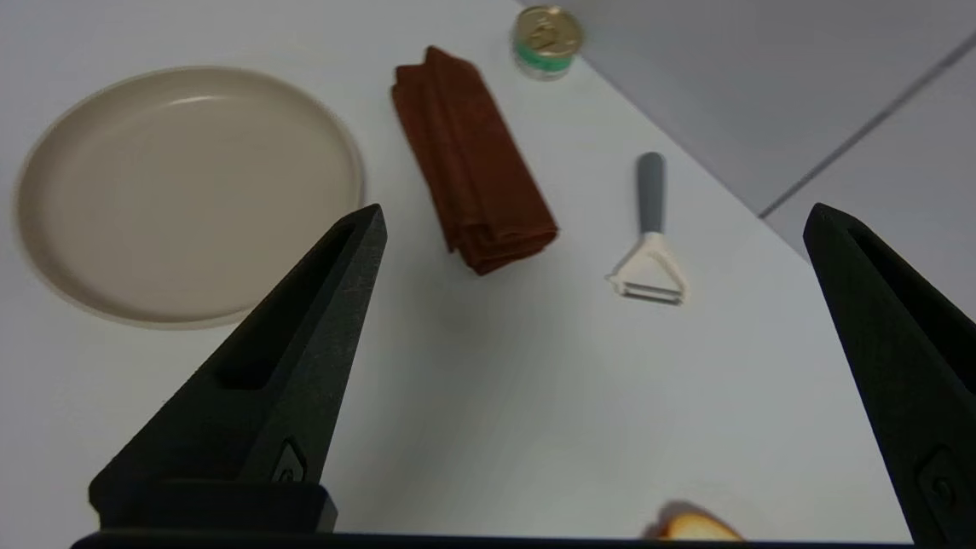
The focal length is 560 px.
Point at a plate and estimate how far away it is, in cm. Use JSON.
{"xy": [187, 190], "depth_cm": 40.3}
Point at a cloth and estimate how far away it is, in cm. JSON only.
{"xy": [468, 158], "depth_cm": 44.5}
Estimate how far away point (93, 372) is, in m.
0.34
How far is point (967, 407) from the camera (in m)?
0.07
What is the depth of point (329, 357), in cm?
9.6
